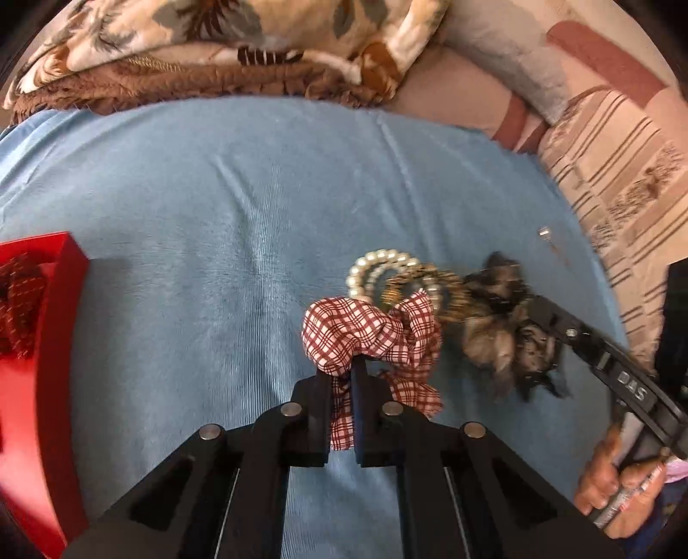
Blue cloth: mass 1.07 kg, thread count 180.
Prompt: Hey, which is nearer the camera, the red-and-white checked scrunchie at pixel (x=369, y=331) or the point at (x=185, y=225)? Reply in plain English.
Response: The closer one is the red-and-white checked scrunchie at pixel (x=369, y=331).

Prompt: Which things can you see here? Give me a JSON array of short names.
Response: ["checked scrunchie", "pearly beaded band", "gold-coloured band", "dark shiny scrunchie", "blue cloth", "red box", "floral fabric", "striped fabric", "black gripper", "hand"]

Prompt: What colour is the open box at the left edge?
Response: The open box at the left edge is red.

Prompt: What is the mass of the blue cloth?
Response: The blue cloth has a mass of 1.07 kg.

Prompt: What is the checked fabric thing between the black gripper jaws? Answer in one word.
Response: Scrunchie

